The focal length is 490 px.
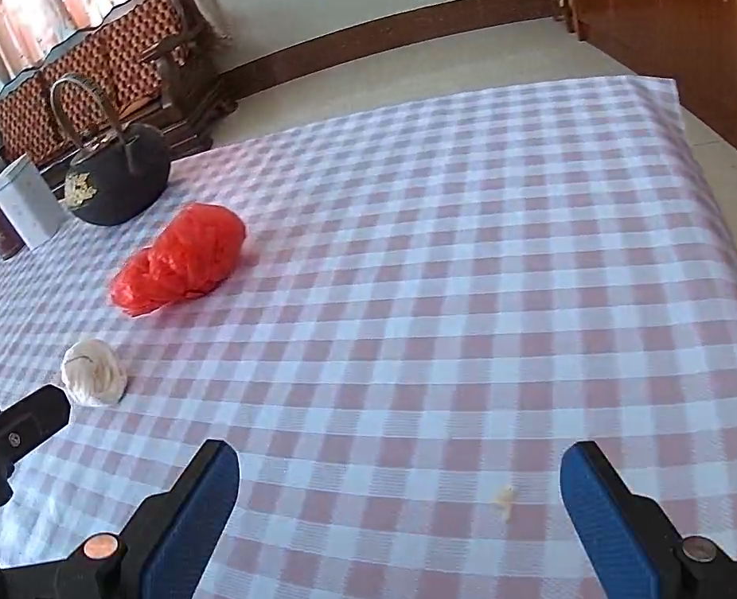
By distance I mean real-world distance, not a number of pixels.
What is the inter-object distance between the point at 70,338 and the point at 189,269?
0.172m

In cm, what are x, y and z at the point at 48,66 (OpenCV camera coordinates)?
(-193.9, -140.6, 223.0)

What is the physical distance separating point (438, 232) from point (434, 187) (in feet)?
0.187

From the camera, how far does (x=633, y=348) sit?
0.197 m

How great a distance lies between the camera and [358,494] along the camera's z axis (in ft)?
0.636

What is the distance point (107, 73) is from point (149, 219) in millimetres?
2423

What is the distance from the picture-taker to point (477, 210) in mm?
310

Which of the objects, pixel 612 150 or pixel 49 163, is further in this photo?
pixel 49 163

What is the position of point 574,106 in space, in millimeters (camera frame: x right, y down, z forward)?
(179, -172, 381)

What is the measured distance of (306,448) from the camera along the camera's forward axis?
0.723 feet

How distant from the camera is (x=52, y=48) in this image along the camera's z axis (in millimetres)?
2224

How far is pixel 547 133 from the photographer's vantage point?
1.172ft

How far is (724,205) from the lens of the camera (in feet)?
2.780

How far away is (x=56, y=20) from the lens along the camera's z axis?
211.8cm

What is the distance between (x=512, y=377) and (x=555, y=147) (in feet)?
0.698

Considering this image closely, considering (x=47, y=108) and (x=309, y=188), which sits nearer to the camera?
(x=309, y=188)

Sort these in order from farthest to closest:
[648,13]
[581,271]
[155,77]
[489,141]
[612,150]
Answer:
[155,77], [648,13], [489,141], [612,150], [581,271]

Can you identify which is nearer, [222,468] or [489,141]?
[222,468]

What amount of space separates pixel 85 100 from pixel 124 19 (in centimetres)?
51.6

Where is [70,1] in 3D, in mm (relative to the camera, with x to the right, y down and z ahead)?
(-1764, -1743, 2061)

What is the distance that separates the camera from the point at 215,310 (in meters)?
0.329

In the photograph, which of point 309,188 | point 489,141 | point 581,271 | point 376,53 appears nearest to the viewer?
point 581,271

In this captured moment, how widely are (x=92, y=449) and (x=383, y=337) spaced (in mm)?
201
